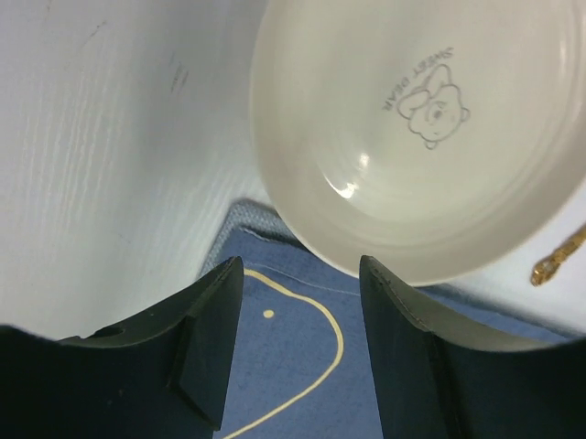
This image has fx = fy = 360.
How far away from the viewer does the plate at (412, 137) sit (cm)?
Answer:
Approx. 19.8 cm
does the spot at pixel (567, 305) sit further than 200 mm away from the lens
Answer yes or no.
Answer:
Yes
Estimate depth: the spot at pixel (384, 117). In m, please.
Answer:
Approx. 0.190 m
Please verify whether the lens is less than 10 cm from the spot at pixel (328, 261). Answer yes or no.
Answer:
No
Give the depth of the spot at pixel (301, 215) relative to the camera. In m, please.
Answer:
Approx. 0.200 m
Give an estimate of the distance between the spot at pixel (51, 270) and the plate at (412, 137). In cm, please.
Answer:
Approx. 20.7 cm
